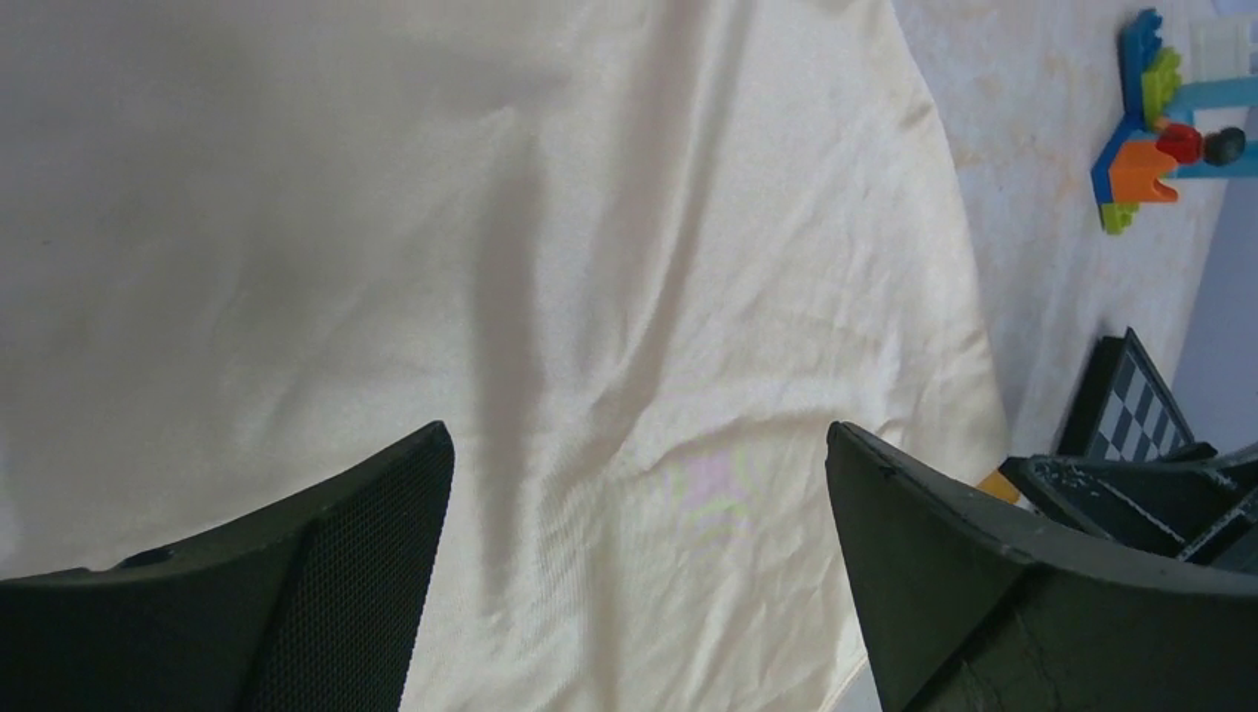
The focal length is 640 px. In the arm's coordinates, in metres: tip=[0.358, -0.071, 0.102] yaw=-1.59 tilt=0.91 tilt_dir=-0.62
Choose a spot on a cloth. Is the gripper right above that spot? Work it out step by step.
Cloth: at (521, 267)
Going straight down, the gripper lands at: (488, 378)
Offset right in the picture ≈ 0.012 m
Offset up in the picture ≈ 0.037 m
Picture right, in the arm's axes = (cos(yaw), sin(yaw)) = (cos(-1.59), sin(-1.59)) = (-0.019, -1.000)
Picture up, in the arm's axes = (-sin(yaw), cos(yaw)) = (1.000, -0.019)
Move = offset right × picture right + offset up × picture up = 0.012 × (-0.019, -1.000) + 0.037 × (1.000, -0.019) = (0.037, -0.013) m
Target = tip + move = (0.358, -0.071) + (0.037, -0.013) = (0.395, -0.084) m
Distance to move = √(0.037² + (-0.013)²) = 0.039 m
Lined up (within 0.02 m)? 0.039 ≥ 0.02, so no
